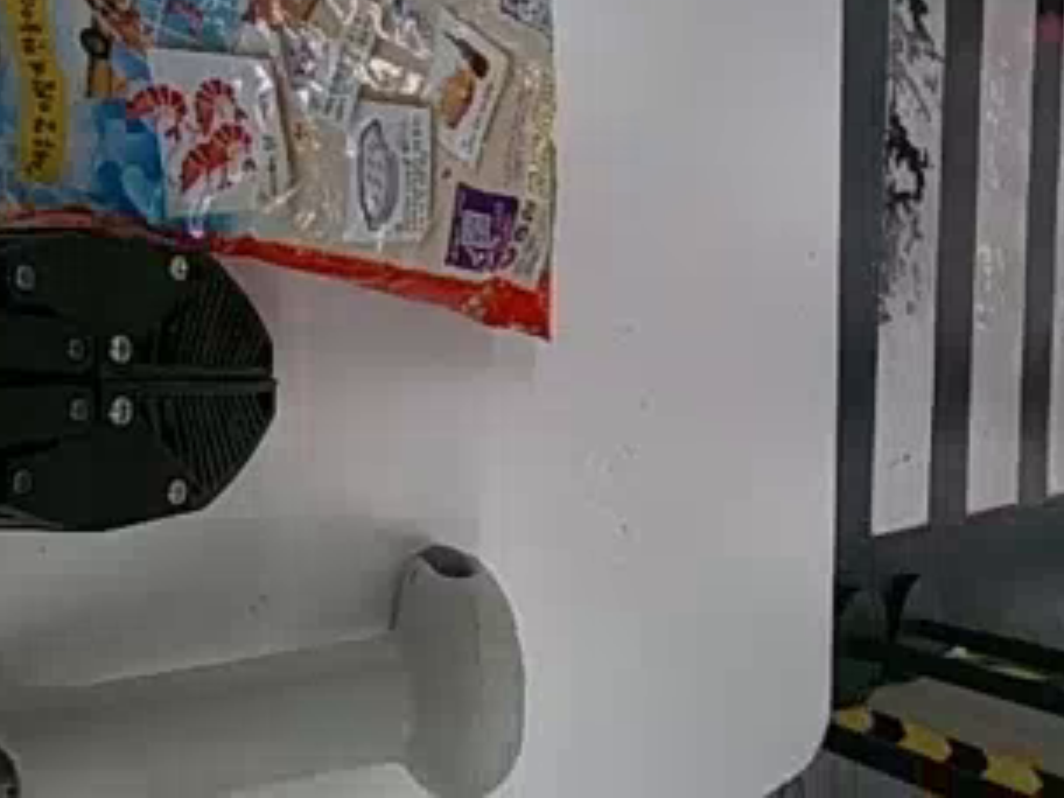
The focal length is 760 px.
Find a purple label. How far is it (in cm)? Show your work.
Location: (484, 222)
Edge pixels: (478, 271), (489, 195)
Apparent span = sqrt((489 - 478)^2 + (271 - 195)^2) = 77 px
Actual span ≈ 2.5 cm
Distance from the camera = focal length * actual span / apparent span = 760 * 2.5 / 77 = 24.7 cm
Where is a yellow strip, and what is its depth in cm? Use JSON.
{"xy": [26, 8], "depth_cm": 15.6}
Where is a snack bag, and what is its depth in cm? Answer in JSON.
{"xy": [281, 110], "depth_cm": 19.0}
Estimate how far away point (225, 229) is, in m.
0.19
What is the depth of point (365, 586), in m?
0.27
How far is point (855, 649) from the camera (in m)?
2.04
